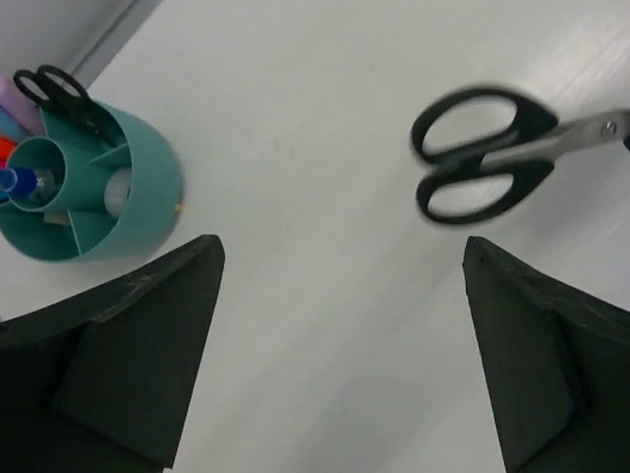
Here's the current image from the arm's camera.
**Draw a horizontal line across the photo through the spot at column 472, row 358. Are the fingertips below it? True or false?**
False

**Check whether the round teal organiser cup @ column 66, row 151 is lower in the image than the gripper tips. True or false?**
False

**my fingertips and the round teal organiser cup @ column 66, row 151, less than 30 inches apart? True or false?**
True

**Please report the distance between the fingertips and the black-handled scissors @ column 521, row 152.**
~3 inches

